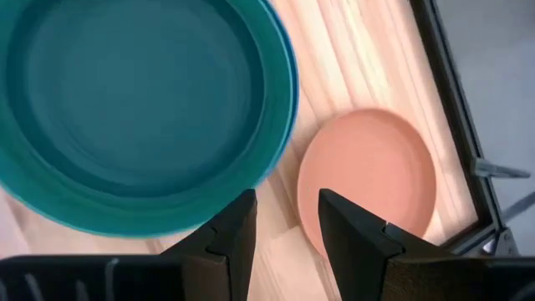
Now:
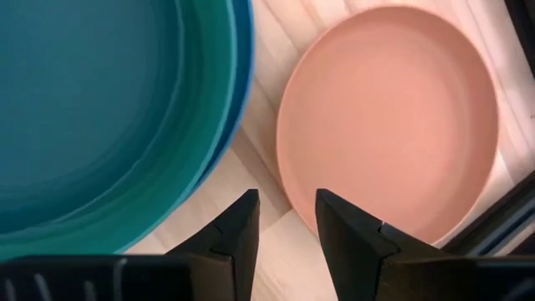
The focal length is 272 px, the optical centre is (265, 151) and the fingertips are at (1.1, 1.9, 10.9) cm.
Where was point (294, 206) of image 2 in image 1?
[302, 223]
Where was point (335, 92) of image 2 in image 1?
[337, 156]
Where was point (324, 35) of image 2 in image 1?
[336, 120]
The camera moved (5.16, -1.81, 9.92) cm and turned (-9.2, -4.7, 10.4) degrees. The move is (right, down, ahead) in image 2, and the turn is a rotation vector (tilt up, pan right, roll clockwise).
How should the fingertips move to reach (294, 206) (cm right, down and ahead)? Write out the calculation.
Same point in image 1: (302, 223)
Lens distortion: small
Corrected for the turn = (302, 223) rotated by (9.2, 4.7, -10.4) degrees = (332, 169)
Shift in x = 332 − 294 = 38 px
Pixels from centre = 332 − 265 = 67 px
Depth = (focal length × move right − pixels from centre × move ahead) ÷ shift = (272 × 5.16 − 67 × 9.92) ÷ 38 = (1403.52 − 664.64) ÷ 38 = 738.88 ÷ 38 = 19.4 cm
Right of the camera = (x − centre x) × depth ÷ focal length = (294 − 265) × 19.4 ÷ 272 = 2.1 cm
Down from the camera = (y − centre y) × depth ÷ focal length = (206 − 151) × 19.4 ÷ 272 = 3.9 cm
From the fingertips = (right, down, depth) − fingertips = (2.1, 3.9, 19.4) − (1.1, 1.9, 10.9) = (1.0, 2.0, 8.5) cm
Between the fingers? no
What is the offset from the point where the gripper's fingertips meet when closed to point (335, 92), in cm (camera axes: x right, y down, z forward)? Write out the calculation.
Same point in image 1: (337, 156)
Lens distortion: small
Corrected for the turn = (337, 156) rotated by (9.2, 4.7, -10.4) degrees = (358, 96)
Shift in x = 358 − 335 = 23 px
Pixels from centre = 358 − 265 = 93 px
Depth = (focal length × move right − pixels from centre × move ahead) ÷ shift = (272 × 5.16 − 93 × 9.92) ÷ 23 = (1403.52 − 922.56) ÷ 23 = 480.96 ÷ 23 = 20.9 cm
Right of the camera = (x − centre x) × depth ÷ focal length = (335 − 265) × 20.9 ÷ 272 = 5.4 cm
Down from the camera = (y − centre y) × depth ÷ focal length = (92 − 151) × 20.9 ÷ 272 = -4.5 cm
From the fingertips = (right, down, depth) − fingertips = (5.4, -4.5, 20.9) − (1.1, 1.9, 10.9) = (4.3, -6.4, 10.0) cm
Between the fingers? no
